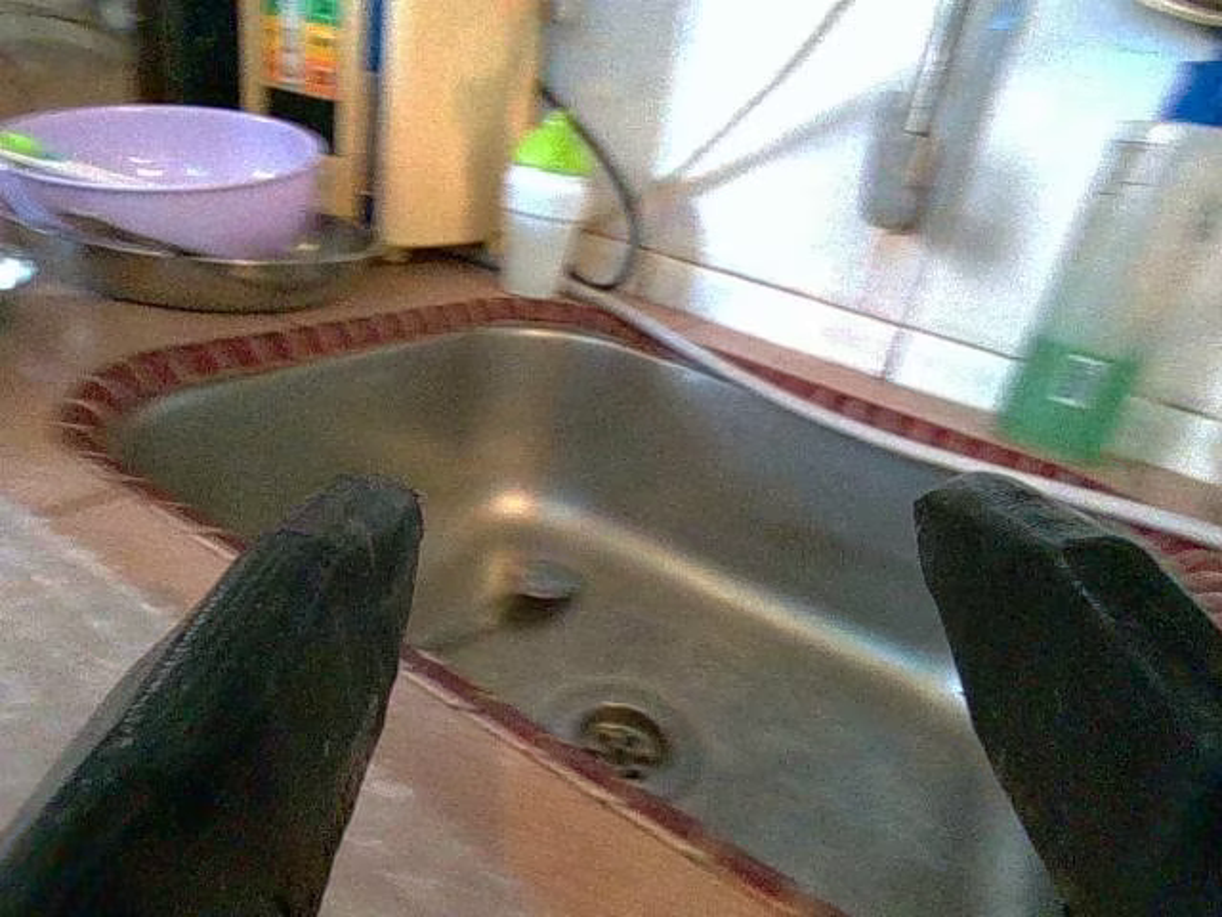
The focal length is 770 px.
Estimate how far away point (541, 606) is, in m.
0.48
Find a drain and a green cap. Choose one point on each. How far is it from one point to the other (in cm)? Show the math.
Drain: pixel (617, 734), depth ≈ 40.2 cm
Green cap: pixel (554, 148), depth ≈ 48.1 cm
Gap across the image ≈ 34.2 cm
Depth gap = 48.1 − 40.2 = 7.9 cm
Distance = √(gap across the image² + depth gap²) = √(34.2² + 7.9²) = 35.1 cm
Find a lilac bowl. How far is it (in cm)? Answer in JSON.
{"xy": [210, 214], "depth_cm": 34.8}
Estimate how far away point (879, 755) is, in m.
0.41
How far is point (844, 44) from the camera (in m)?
0.47
